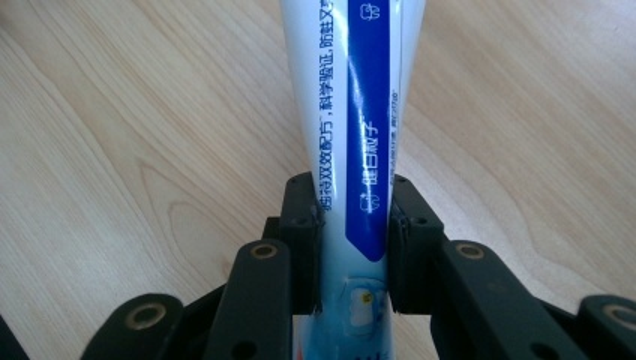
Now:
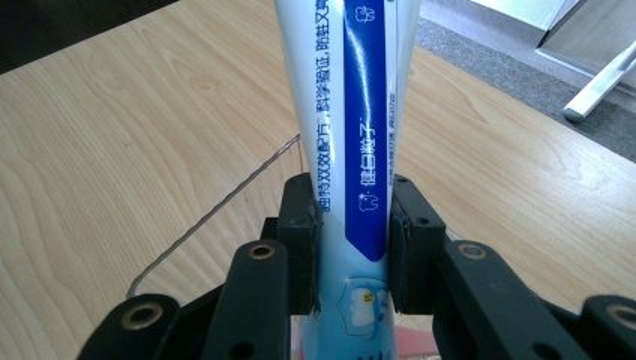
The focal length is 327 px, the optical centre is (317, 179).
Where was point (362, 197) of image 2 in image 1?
moved
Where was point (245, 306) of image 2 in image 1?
on the gripper
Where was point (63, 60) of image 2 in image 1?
out of view
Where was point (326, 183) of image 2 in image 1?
moved
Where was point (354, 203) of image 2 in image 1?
moved
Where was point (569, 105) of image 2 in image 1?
out of view
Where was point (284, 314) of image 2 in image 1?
on the gripper
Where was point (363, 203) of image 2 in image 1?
moved
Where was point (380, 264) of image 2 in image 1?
moved
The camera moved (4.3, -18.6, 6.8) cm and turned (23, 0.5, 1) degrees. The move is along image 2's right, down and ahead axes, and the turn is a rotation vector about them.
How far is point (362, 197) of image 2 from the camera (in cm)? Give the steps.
In image 1: it moved, so can't triangulate
Depth by eye ≈ 8.1 cm
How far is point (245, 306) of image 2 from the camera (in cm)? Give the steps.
In image 1: it moves with the camera, so can't triangulate
Depth by eye ≈ 5.6 cm
